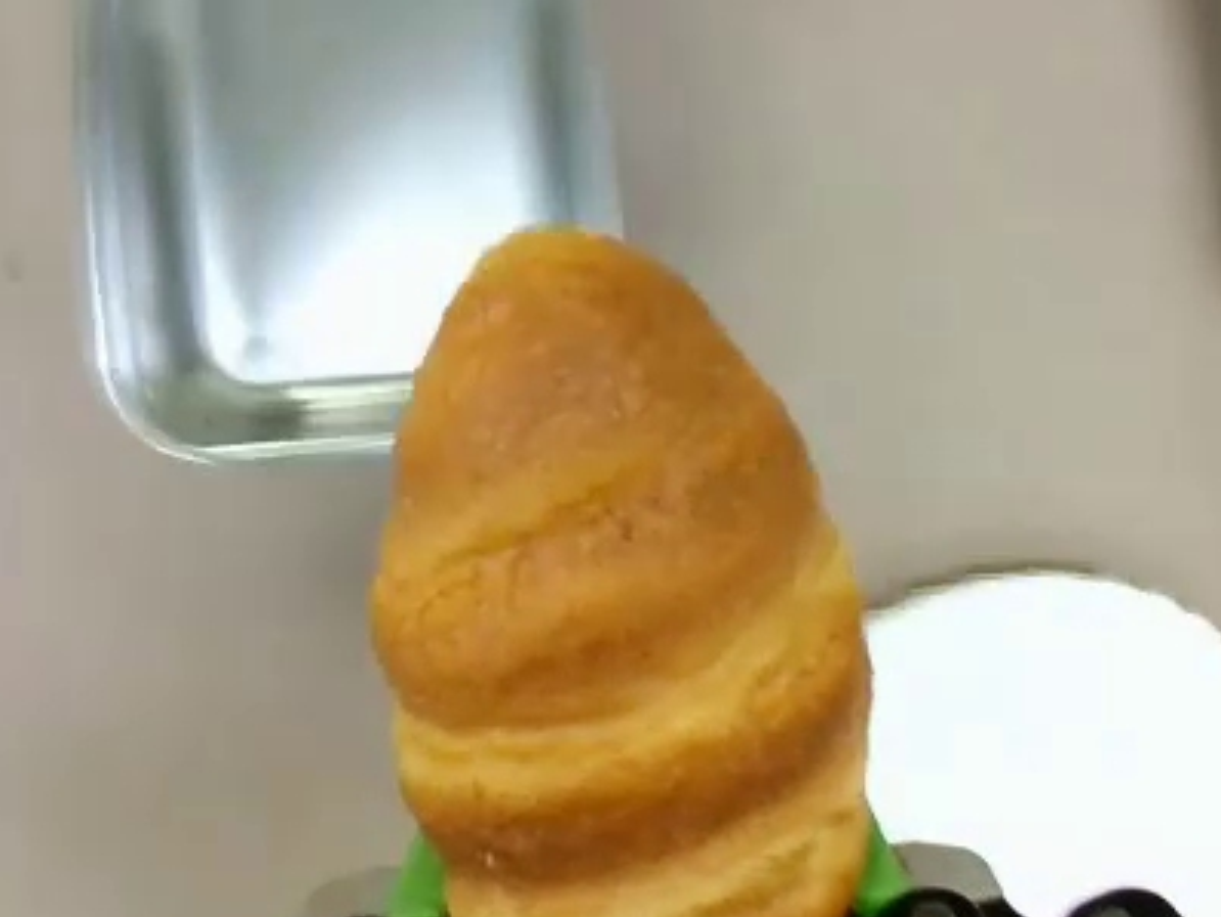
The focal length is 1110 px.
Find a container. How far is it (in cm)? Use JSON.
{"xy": [338, 87], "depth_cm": 30.1}
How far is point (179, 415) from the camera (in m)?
0.277
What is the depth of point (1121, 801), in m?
0.334
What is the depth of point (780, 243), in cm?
31.3
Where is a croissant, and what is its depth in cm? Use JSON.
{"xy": [618, 602], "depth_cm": 9.6}
